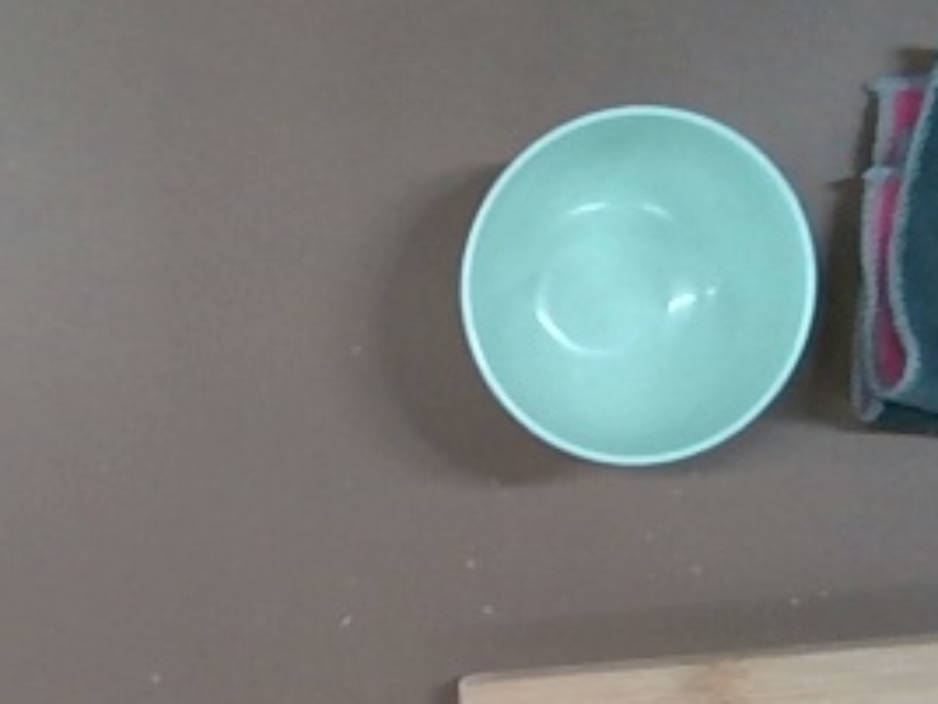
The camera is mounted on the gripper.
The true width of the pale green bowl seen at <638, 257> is 118 mm.
